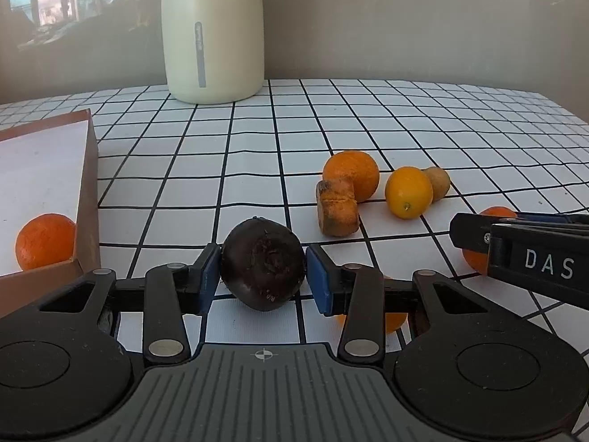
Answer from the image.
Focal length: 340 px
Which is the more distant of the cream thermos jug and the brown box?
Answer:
cream thermos jug
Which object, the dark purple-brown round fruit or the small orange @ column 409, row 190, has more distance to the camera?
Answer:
small orange
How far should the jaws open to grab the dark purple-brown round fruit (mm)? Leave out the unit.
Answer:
38
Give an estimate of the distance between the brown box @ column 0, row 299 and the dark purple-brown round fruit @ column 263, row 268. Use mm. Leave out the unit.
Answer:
124
